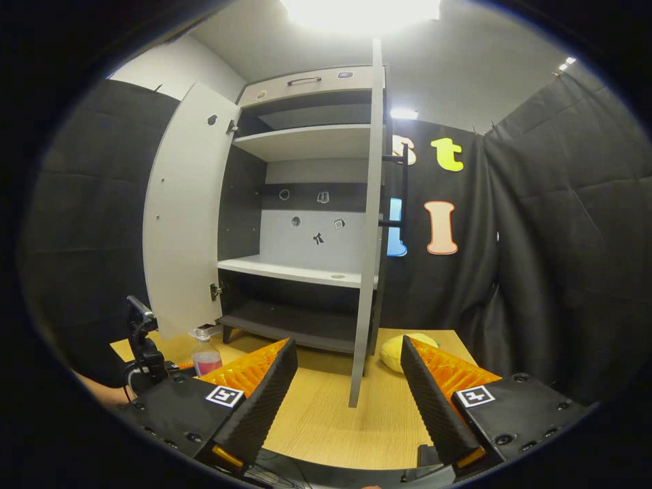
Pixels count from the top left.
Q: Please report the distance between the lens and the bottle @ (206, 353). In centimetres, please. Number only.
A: 30.6
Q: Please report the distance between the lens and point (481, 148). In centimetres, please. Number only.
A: 97.8
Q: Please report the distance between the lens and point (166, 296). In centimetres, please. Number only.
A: 43.1
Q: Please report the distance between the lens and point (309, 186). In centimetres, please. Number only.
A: 83.7
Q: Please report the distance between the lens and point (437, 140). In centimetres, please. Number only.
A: 103.0
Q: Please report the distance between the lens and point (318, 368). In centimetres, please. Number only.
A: 55.4
